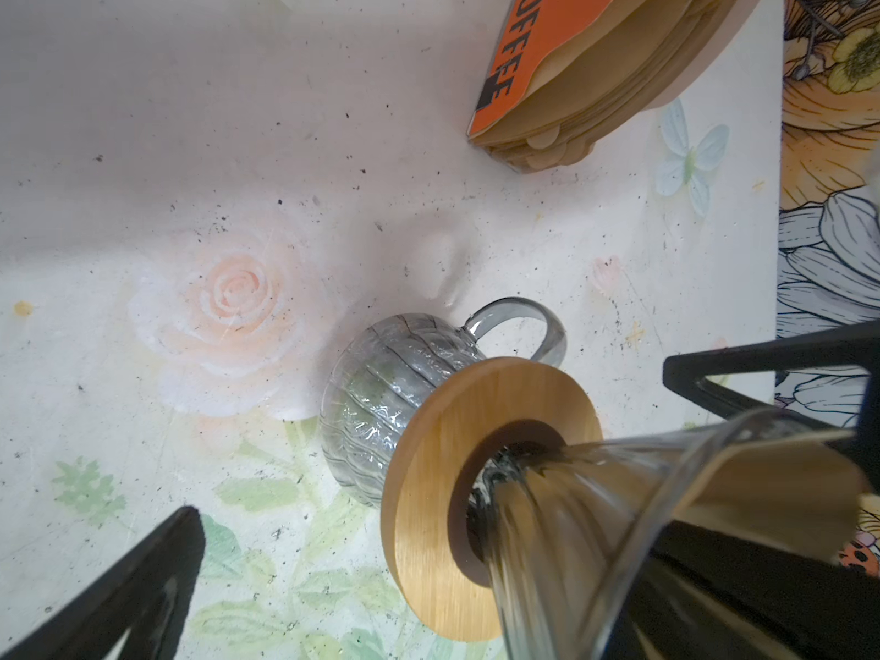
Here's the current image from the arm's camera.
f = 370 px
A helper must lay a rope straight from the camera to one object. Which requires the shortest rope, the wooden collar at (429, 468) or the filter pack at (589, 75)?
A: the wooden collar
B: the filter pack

A: the wooden collar

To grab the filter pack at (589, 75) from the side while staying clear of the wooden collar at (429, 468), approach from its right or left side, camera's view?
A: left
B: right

B: right

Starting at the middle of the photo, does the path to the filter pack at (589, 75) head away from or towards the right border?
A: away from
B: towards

B: towards

